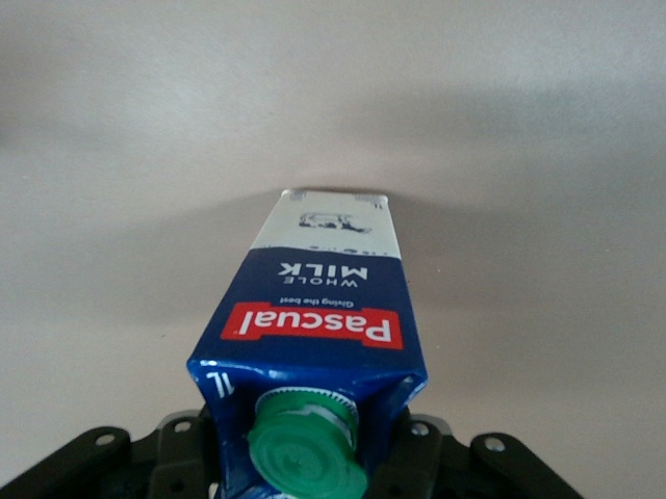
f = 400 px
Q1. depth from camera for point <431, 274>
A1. It's about 32.9cm away.

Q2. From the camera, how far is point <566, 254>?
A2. The camera is 32.3cm from point <566, 254>.

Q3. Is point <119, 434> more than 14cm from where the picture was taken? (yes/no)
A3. No.

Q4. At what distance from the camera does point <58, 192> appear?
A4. Roughly 30.5cm.

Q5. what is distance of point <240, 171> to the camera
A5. Roughly 30.0cm.

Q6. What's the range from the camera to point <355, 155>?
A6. 29.6cm from the camera.

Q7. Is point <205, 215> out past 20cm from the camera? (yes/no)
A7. Yes.

